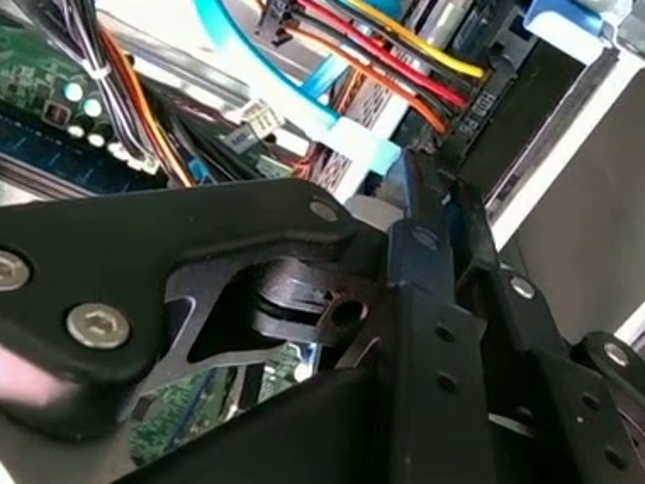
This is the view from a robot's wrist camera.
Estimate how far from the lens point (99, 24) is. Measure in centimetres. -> around 23.9 centimetres
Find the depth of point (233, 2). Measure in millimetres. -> around 293 millimetres
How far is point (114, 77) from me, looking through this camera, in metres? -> around 0.240 metres
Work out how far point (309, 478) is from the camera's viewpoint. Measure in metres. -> around 0.071 metres
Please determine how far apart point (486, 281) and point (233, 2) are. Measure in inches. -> around 8.5 inches
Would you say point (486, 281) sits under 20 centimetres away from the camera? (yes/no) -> yes
